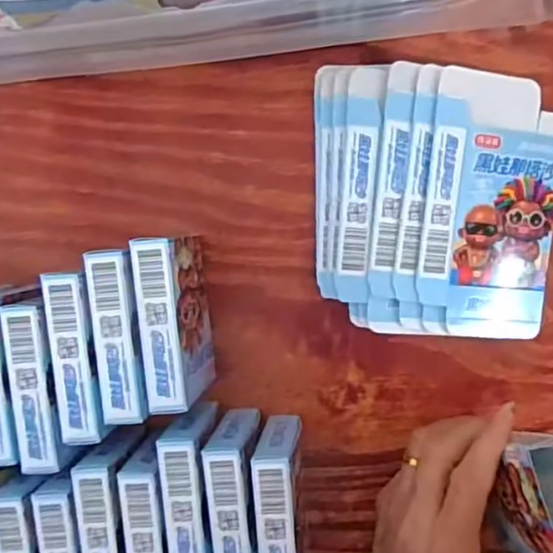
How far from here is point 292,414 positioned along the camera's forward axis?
14.46 inches

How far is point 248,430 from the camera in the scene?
33.3 cm

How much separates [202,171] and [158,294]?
0.096 metres

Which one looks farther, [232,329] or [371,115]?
[232,329]

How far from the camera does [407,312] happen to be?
330 mm

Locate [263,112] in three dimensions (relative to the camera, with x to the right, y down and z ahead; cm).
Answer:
(-0.7, -9.9, 35.0)

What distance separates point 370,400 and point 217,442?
0.341 ft

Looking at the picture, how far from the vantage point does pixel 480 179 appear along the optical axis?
1.053 feet

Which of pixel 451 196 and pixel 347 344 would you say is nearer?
pixel 451 196

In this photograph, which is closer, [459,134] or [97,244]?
[459,134]

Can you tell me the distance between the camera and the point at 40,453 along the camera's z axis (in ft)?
1.038

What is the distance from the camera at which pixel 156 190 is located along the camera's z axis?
36.7 cm

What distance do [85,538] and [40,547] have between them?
0.085ft

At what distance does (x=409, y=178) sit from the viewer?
32.2 centimetres

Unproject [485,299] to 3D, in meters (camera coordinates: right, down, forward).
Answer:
(0.123, 0.014, 0.332)

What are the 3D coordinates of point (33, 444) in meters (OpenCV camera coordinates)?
(-0.129, 0.090, 0.317)

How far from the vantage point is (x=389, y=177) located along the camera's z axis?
0.324 meters

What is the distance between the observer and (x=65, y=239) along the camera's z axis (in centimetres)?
37.8

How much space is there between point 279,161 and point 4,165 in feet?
0.566

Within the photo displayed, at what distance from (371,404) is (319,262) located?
3.83 inches

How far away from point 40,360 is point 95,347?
31 mm
